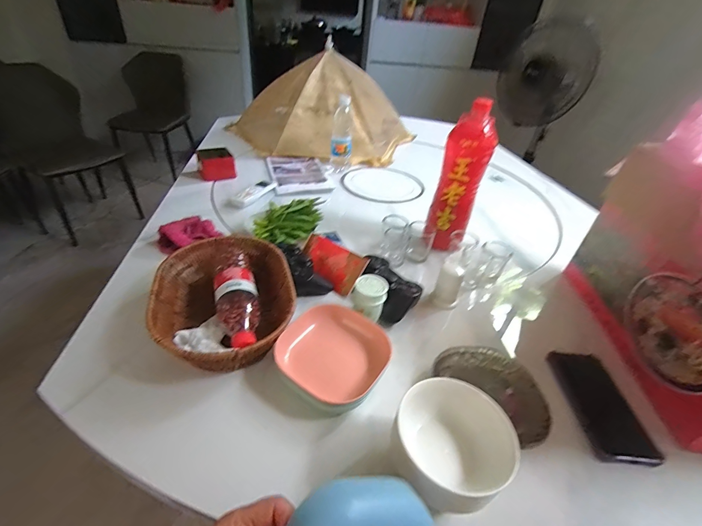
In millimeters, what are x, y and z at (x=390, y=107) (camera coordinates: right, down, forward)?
(153, -621, 1365)

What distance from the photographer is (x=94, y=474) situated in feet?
3.736

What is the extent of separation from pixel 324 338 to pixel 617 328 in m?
0.485

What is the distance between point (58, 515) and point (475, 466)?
1.536 metres

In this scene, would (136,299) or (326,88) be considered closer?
(136,299)

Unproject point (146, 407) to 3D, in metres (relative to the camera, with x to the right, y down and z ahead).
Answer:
(-0.267, 0.188, 0.425)

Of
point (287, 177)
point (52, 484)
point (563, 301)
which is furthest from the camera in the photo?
point (52, 484)

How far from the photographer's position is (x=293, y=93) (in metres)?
1.460

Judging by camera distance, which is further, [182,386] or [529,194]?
[529,194]

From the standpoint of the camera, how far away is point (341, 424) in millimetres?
423

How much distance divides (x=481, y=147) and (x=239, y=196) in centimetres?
57.9

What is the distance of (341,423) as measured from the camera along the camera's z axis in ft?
1.392

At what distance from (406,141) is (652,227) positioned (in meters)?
1.072

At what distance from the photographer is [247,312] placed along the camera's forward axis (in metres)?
0.501

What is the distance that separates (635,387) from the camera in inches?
20.32

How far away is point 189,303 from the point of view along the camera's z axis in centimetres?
55.3

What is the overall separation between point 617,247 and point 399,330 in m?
0.406

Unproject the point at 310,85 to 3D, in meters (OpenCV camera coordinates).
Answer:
(-0.149, -0.634, 1.202)

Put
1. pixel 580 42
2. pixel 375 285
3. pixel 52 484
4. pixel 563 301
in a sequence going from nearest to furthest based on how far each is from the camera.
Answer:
pixel 375 285, pixel 563 301, pixel 52 484, pixel 580 42

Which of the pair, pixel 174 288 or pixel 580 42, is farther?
pixel 580 42

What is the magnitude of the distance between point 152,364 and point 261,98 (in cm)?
128.5

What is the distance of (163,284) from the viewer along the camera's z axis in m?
0.521

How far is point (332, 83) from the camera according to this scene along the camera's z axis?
122.5 cm
